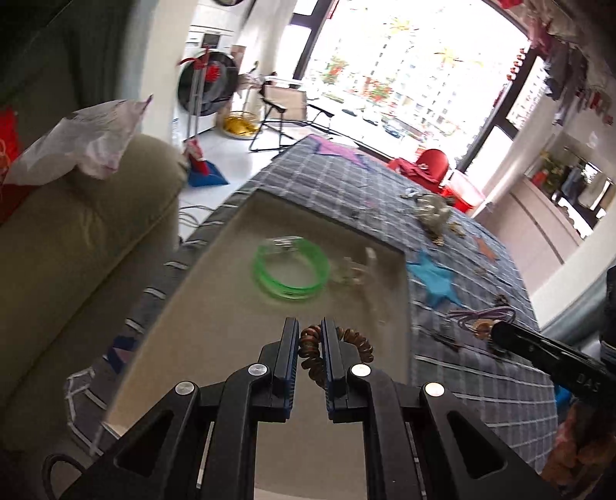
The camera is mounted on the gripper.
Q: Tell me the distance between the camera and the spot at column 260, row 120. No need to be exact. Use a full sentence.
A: The distance from the camera to the spot at column 260, row 120 is 1.7 m.
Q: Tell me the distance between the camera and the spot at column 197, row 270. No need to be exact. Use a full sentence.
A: The distance from the camera to the spot at column 197, row 270 is 0.2 m.
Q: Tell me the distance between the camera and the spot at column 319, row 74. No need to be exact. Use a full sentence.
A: The distance from the camera to the spot at column 319, row 74 is 1.6 m.
